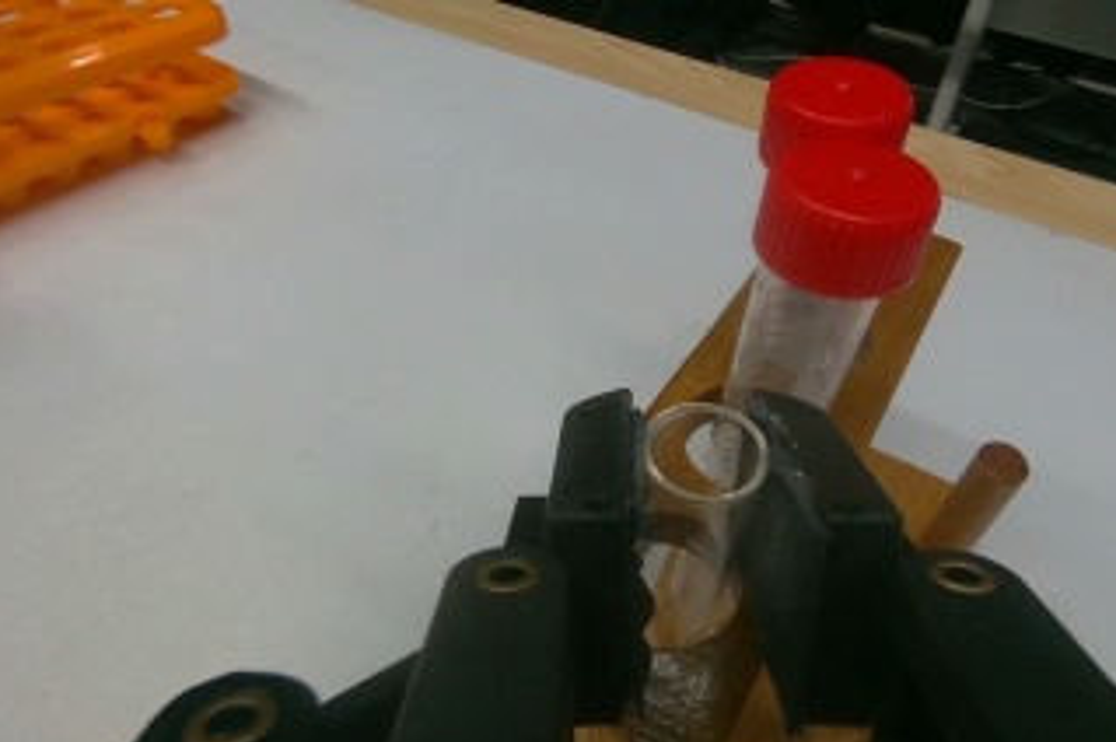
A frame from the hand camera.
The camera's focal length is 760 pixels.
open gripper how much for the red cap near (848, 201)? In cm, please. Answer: 2.0
